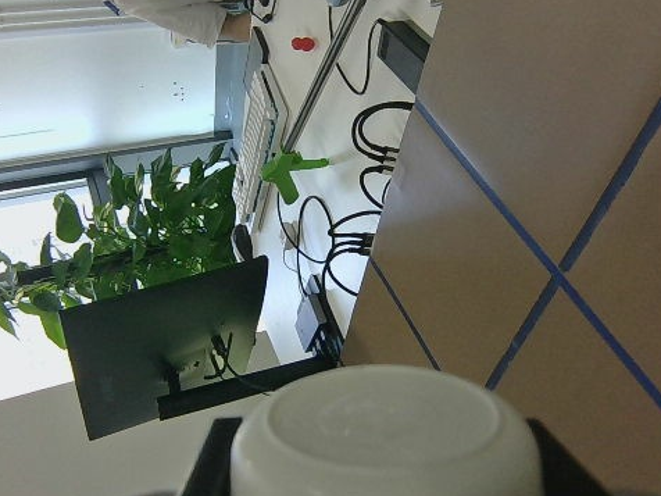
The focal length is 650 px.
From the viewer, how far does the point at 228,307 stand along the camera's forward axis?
1.078 metres

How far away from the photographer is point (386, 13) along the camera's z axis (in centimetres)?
79.4

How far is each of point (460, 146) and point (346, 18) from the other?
27.3 cm

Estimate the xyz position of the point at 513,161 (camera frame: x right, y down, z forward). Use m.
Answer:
(0.152, -0.072, 0.535)

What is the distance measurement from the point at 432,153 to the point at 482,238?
10.3 centimetres

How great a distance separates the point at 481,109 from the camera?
0.557 m

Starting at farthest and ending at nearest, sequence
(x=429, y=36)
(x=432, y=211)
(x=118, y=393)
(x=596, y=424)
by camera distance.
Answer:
(x=118, y=393)
(x=429, y=36)
(x=432, y=211)
(x=596, y=424)

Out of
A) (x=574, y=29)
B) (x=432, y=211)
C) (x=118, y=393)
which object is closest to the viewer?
(x=574, y=29)

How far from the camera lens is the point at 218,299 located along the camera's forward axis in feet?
3.437

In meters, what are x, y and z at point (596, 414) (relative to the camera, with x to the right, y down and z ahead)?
(0.208, 0.130, 0.513)

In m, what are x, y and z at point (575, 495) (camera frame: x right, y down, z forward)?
(0.045, 0.045, 0.120)

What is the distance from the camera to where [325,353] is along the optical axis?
1.210 meters

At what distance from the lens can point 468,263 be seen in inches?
24.73

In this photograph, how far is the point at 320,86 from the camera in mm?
871

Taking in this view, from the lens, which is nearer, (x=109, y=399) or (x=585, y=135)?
(x=585, y=135)

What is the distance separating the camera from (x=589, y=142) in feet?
1.495

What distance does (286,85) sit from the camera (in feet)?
3.811

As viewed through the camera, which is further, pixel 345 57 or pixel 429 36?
pixel 345 57

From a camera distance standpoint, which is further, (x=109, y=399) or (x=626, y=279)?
(x=109, y=399)

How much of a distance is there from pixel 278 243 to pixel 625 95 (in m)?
1.025

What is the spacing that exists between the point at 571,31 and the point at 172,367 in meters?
0.899

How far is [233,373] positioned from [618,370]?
776 mm

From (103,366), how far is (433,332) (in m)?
0.586
